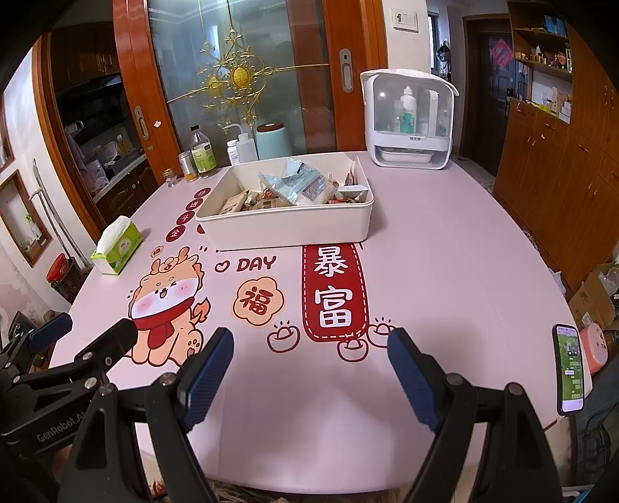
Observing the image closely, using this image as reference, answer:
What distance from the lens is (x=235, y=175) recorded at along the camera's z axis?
1.841ft

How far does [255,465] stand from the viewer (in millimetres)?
190

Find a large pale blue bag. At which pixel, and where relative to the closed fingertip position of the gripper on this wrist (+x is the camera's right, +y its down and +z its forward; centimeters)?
(298, 182), offset (-2.2, -18.6, 27.2)

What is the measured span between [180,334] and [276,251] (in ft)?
0.737

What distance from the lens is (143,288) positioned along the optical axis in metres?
0.401

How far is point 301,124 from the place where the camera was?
2.436 feet

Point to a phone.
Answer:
[569, 373]

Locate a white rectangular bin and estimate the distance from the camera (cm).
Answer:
(286, 228), 39.7 cm

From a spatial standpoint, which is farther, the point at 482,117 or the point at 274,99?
the point at 482,117

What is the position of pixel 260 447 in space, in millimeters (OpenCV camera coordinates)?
(-57, 206, 206)

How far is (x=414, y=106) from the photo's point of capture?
0.512m

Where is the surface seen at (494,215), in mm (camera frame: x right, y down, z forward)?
(456, -127, 445)

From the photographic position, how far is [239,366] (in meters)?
0.281

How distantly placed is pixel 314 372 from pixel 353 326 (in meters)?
0.082

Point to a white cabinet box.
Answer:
(408, 120)

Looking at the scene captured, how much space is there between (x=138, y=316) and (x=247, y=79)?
0.774 metres

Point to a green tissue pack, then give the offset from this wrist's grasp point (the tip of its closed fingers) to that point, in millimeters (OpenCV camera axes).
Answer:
(116, 246), offset (-472, -86, 302)

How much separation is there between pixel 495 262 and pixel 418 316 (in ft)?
0.714

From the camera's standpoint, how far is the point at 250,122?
28.09 inches

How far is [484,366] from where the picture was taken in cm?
23.2

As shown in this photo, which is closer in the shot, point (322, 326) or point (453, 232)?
point (322, 326)

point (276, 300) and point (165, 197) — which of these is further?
point (165, 197)
